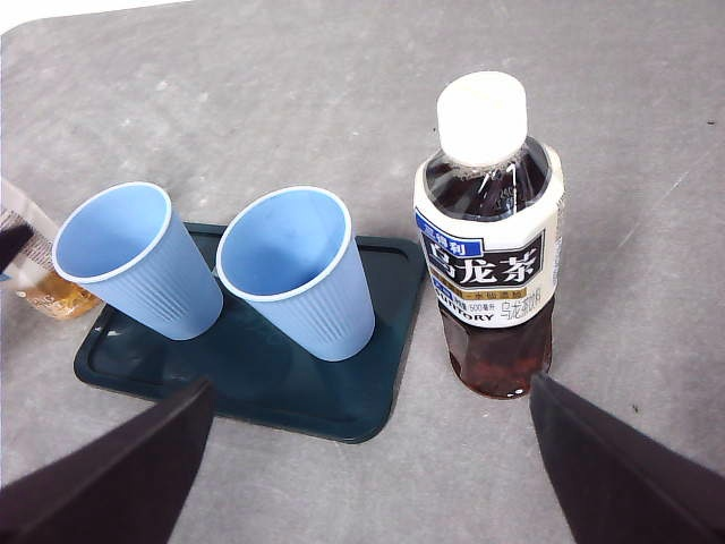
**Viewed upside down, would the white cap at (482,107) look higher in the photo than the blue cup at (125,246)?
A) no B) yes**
A

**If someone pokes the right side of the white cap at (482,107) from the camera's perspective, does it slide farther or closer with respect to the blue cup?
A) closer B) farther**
A

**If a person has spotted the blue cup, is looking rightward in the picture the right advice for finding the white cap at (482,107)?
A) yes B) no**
A

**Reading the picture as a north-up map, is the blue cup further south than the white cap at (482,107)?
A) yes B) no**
A

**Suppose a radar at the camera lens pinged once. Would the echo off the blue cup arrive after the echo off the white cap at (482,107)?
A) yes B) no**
A

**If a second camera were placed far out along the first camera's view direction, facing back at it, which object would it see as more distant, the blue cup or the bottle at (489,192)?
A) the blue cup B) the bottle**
B

